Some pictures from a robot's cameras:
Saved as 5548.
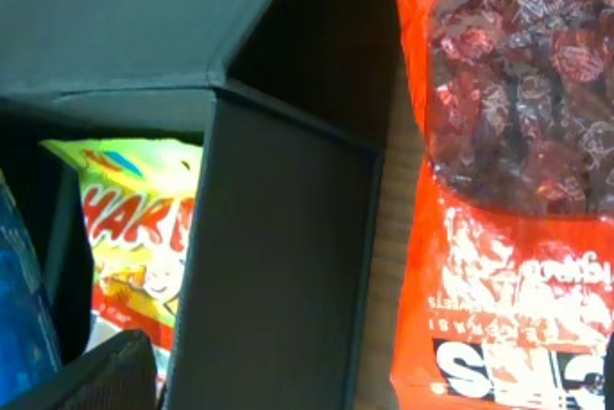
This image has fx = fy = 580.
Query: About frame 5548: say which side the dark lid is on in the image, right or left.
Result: left
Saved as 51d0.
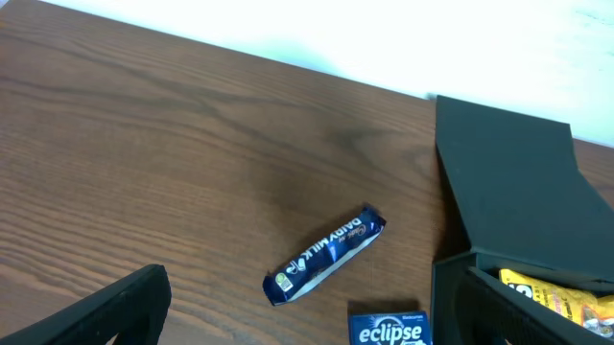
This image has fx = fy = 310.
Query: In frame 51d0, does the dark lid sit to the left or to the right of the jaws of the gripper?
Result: right
